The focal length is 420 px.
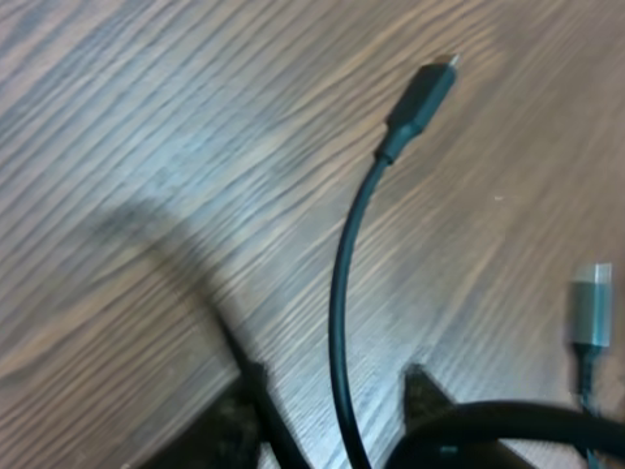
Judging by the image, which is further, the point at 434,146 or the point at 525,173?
the point at 525,173

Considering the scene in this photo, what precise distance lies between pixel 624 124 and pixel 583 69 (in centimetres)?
6.0

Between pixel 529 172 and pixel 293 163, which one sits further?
pixel 529 172

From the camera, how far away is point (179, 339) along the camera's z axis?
0.784ft

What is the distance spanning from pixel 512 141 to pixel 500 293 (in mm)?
113

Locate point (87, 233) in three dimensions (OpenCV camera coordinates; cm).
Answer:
(-11.6, 0.0, 22.7)

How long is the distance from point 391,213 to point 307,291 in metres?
0.075

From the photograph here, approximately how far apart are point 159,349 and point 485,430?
0.205 m

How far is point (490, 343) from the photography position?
296 mm

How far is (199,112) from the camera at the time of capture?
0.798 ft

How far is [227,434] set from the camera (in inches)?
2.51

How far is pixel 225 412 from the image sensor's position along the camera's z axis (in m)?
0.070

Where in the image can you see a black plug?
(423, 94)

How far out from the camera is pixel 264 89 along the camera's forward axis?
25.3 cm

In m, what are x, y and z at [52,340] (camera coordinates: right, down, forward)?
(-0.132, 0.054, 0.222)

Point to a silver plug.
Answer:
(593, 302)

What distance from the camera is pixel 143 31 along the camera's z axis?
0.773 ft

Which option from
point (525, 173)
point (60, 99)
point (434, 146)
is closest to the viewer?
point (60, 99)

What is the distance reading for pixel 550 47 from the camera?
31.5cm
